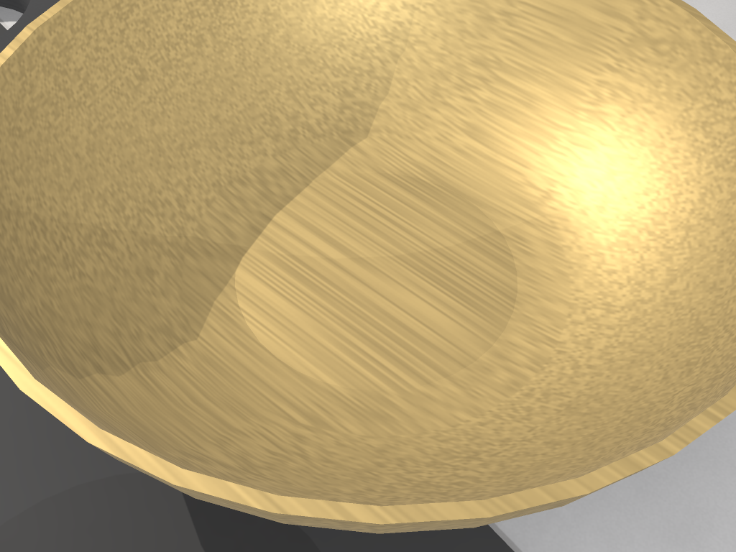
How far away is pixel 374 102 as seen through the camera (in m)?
0.27

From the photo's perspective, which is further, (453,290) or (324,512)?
(453,290)

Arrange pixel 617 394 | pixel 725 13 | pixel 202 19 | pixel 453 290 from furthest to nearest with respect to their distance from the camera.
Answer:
pixel 725 13, pixel 202 19, pixel 453 290, pixel 617 394

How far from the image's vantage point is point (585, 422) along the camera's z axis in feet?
0.60

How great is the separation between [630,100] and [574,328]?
0.237ft

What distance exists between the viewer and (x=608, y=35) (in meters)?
0.24

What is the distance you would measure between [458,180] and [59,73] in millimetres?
120

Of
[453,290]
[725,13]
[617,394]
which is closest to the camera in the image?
[617,394]

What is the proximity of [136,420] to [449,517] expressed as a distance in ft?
0.25

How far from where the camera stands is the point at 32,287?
18.8 cm

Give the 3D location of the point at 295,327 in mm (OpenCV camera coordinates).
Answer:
(-20, 14, 221)

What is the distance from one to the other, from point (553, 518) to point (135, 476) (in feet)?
0.33

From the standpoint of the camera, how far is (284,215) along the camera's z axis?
248 millimetres

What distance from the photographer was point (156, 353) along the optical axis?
203 mm

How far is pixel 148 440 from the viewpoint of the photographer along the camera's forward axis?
0.17 metres

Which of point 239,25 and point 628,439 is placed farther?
point 239,25

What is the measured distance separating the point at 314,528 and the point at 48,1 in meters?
0.20

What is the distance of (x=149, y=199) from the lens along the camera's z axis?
23.6 centimetres

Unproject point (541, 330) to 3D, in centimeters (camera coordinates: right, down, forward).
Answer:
(4.7, 1.5, 22.0)

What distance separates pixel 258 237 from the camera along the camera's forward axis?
0.794 feet

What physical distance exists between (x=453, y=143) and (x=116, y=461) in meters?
0.14

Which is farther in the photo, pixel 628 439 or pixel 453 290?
pixel 453 290

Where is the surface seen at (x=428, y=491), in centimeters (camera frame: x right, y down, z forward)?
(1.3, 4.5, 17.1)
